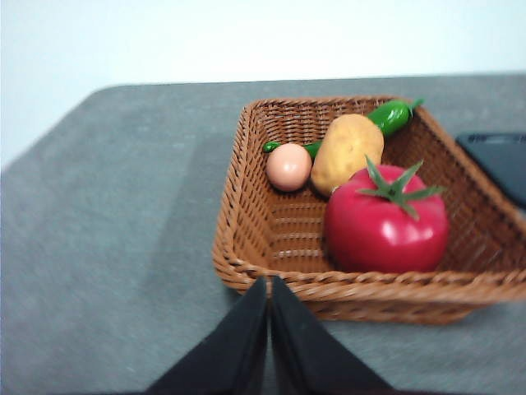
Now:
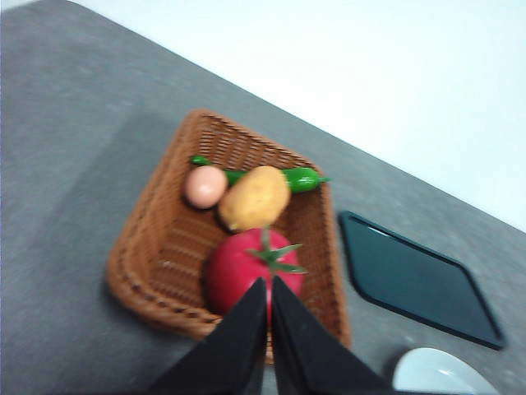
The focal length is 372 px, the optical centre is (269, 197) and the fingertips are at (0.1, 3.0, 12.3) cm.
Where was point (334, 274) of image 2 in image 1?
[483, 187]
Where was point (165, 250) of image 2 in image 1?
[275, 242]
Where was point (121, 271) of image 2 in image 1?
[229, 262]
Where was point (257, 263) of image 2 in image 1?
[376, 203]
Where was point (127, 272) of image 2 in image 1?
[236, 260]
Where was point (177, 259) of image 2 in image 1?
[291, 246]
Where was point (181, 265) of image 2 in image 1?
[298, 250]
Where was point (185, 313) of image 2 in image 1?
[317, 282]
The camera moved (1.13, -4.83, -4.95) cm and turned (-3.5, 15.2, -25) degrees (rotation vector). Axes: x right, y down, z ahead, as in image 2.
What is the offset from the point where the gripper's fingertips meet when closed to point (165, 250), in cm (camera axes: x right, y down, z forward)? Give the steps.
Match in image 1: (275, 242)
Lens distortion: small
With the camera's turn undone = (275, 242) rotated by (3.5, -15.2, 25) degrees = (162, 197)
Parallax in y = 197 - 250 = -53 px
Pixels from centre = 197 - 197 = 0 px
Depth = (focal length * move down - pixels from centre * move ahead) / parallax = (372 * (-4.83) - 0 * (-4.95)) / (-53) = (-1796.76 - 0) / (-53) = -1796.76 / (-53) = 33.9 cm
Right of the camera = (x - centre x) * depth / focal length = (165 - 269) * 33.9 / 372 = -9.5 cm
Down from the camera = (y - centre y) * depth / focal length = (250 - 197) * 33.9 / 372 = 4.8 cm
From the fingertips = (right, down, depth) - fingertips = (-9.5, 4.8, 33.9) - (0.1, 3.0, 12.3) = (-9.6, 1.8, 21.6) cm
Between the fingers? no
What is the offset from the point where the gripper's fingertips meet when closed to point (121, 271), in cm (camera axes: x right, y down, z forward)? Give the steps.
Match in image 1: (229, 262)
Lens distortion: small
With the camera's turn undone = (229, 262) rotated by (3.5, -15.2, 25) degrees = (106, 197)
Parallax in y = 197 - 271 = -74 px
Pixels from centre = 197 - 197 = 0 px
Depth = (focal length * move down - pixels from centre * move ahead) / parallax = (372 * (-4.83) - 0 * (-4.95)) / (-74) = (-1796.76 - 0) / (-74) = -1796.76 / (-74) = 24.3 cm
Right of the camera = (x - centre x) * depth / focal length = (121 - 269) * 24.3 / 372 = -9.7 cm
Down from the camera = (y - centre y) * depth / focal length = (271 - 197) * 24.3 / 372 = 4.8 cm
From the fingertips = (right, down, depth) - fingertips = (-9.7, 4.8, 24.3) - (0.1, 3.0, 12.3) = (-9.8, 1.8, 12.0) cm
Between the fingers? no
